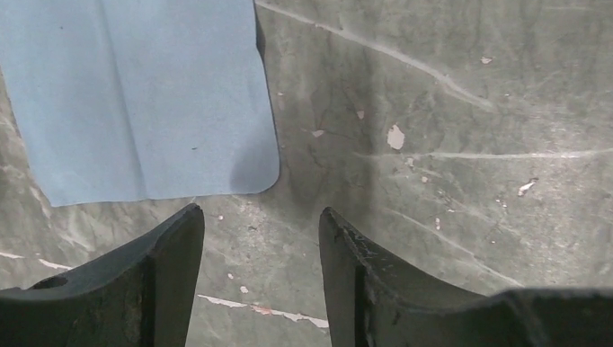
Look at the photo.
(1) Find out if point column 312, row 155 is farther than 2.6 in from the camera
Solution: Yes
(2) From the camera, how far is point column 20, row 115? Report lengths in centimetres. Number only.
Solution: 18.1
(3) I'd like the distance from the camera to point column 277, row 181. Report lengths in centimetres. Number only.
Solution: 15.9
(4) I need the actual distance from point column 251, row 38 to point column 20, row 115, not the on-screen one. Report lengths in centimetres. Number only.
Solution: 12.9
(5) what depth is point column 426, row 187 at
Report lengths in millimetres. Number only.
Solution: 147
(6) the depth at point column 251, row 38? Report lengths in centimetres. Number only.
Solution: 14.5
